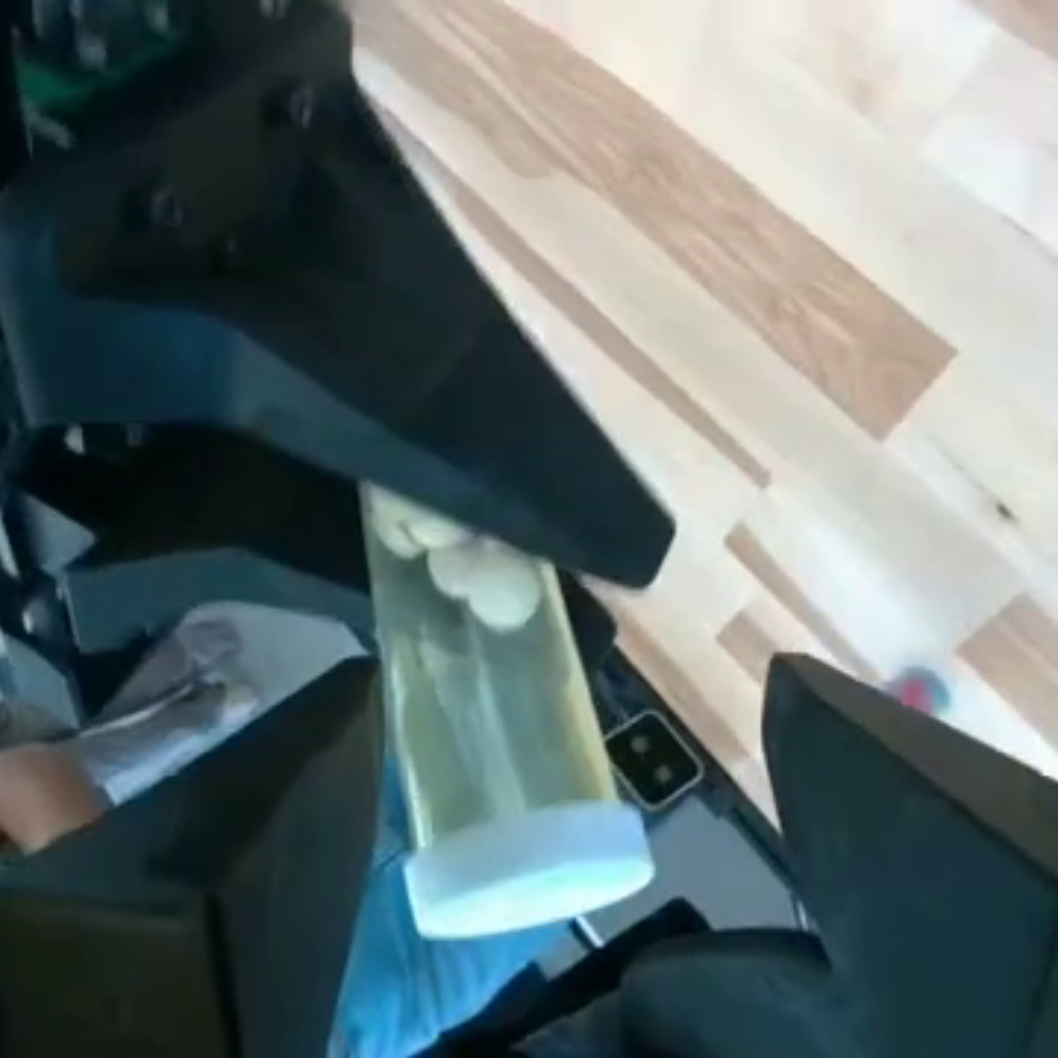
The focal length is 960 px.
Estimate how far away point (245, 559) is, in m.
0.140
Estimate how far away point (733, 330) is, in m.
0.404
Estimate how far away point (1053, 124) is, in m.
0.297
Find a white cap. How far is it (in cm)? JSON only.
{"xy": [548, 865], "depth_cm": 9.7}
